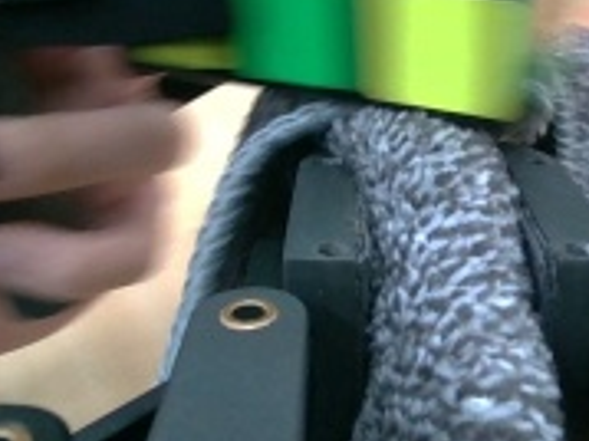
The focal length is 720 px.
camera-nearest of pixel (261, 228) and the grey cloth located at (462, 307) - the grey cloth located at (462, 307)
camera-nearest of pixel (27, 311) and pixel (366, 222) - pixel (366, 222)
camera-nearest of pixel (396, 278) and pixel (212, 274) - pixel (396, 278)
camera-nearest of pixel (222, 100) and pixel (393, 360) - pixel (393, 360)
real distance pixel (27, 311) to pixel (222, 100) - 31.4 cm
